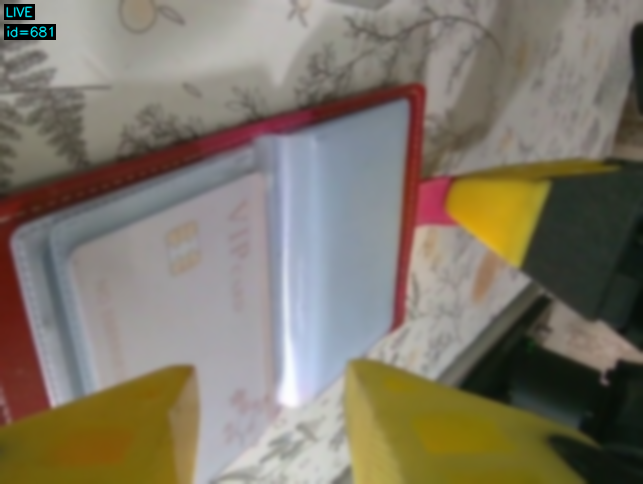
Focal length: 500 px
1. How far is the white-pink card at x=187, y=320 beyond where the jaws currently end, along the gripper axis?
Approx. 3 cm
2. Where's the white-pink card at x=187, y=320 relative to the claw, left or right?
Left
